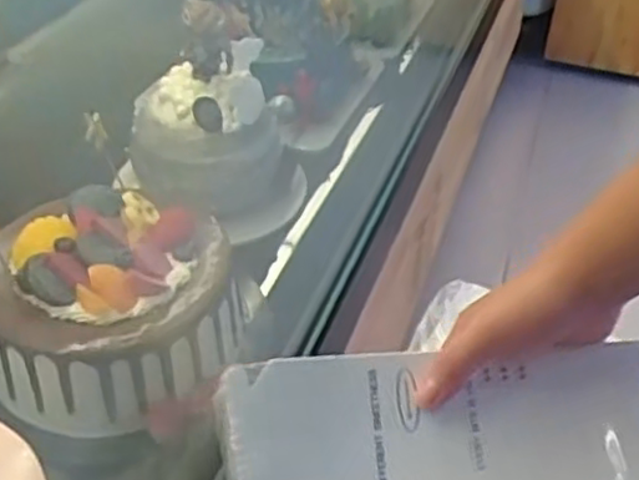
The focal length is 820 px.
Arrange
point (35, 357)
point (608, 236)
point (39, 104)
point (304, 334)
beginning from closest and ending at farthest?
point (608, 236)
point (35, 357)
point (39, 104)
point (304, 334)

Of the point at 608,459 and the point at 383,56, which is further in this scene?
the point at 383,56

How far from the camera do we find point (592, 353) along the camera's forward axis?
48.4 centimetres

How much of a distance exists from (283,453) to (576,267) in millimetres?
188

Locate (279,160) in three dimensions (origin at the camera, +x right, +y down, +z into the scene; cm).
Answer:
(-4.1, -8.3, 84.9)

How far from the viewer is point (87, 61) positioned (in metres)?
0.956

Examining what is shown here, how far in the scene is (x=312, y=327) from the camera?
137.0 cm

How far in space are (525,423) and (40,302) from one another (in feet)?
1.084

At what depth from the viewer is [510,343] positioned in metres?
0.454

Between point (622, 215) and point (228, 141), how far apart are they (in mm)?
399

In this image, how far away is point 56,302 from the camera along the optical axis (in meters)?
0.570

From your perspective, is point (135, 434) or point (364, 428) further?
point (135, 434)

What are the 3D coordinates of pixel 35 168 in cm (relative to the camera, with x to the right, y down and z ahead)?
(-38.3, -9.6, 111.9)

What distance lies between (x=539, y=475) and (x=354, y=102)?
65.2 centimetres

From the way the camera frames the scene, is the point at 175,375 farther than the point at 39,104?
No

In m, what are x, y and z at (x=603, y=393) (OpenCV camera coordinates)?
(0.166, 0.089, 0.478)

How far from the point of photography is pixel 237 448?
1.454 ft

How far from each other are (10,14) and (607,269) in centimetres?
93.7

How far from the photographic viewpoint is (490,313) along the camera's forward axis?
0.458 m

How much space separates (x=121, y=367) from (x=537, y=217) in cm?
157.7

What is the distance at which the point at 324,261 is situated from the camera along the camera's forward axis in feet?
4.363

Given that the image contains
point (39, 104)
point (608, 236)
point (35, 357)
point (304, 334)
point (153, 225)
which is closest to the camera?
point (608, 236)

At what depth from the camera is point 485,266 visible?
6.511ft
